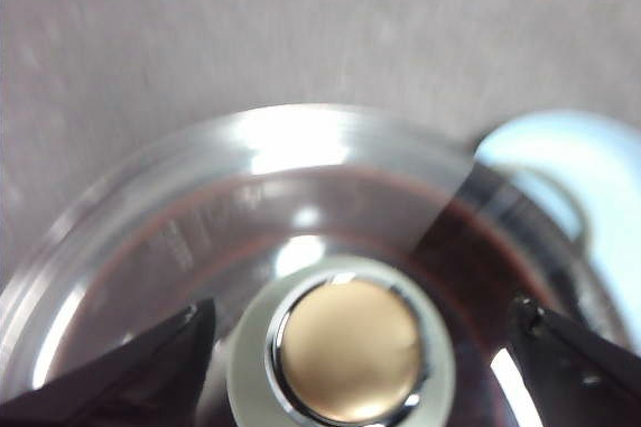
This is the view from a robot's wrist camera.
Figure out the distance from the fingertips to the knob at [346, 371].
My estimate: 1.5 cm.
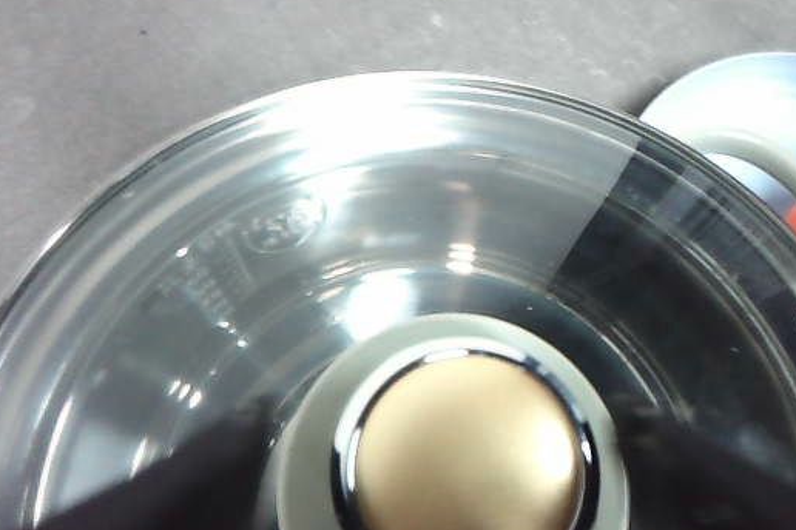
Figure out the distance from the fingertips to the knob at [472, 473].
My estimate: 2.3 cm.
